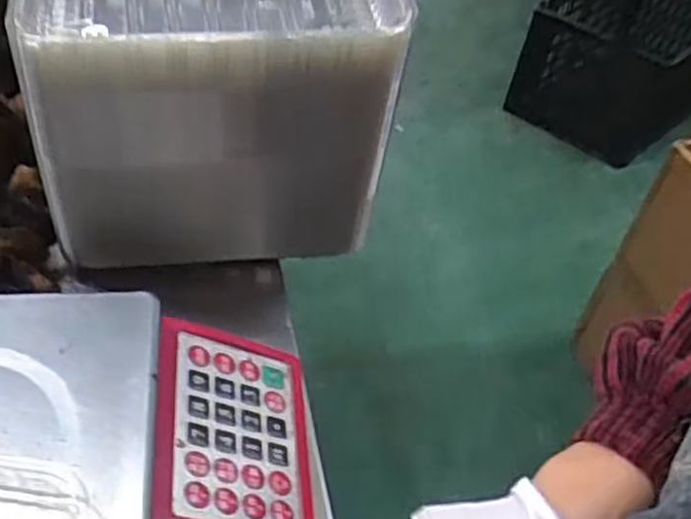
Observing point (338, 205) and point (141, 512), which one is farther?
point (338, 205)

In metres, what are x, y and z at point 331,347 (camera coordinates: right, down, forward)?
(-0.031, 0.182, 1.550)

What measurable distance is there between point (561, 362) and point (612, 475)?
1.206 meters

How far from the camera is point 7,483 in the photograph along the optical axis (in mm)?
338

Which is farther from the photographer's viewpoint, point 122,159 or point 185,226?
point 185,226

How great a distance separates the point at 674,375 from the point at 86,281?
0.400 m

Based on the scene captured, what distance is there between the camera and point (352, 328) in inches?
62.76

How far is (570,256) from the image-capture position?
1.890m

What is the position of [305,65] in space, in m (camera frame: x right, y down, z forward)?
(-0.026, -0.118, 0.470)

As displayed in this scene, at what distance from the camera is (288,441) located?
0.438 m

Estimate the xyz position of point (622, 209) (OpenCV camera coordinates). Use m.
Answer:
(0.672, -0.118, 2.012)

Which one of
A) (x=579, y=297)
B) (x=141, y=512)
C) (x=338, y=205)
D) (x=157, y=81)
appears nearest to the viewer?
(x=141, y=512)

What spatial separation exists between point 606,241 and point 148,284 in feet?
5.172

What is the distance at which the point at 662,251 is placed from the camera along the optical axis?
4.528 ft

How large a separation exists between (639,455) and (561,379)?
117.4 cm

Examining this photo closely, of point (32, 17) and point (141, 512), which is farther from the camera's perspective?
point (32, 17)

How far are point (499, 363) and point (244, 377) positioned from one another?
117.7 cm

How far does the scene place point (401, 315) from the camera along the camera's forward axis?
5.467ft

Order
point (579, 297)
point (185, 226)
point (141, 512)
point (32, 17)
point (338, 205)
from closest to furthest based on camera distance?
point (141, 512) → point (32, 17) → point (185, 226) → point (338, 205) → point (579, 297)

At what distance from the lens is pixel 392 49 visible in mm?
466

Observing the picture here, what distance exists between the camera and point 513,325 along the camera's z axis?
173.2 cm

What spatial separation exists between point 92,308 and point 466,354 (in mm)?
1202

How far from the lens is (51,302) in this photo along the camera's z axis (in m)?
0.410
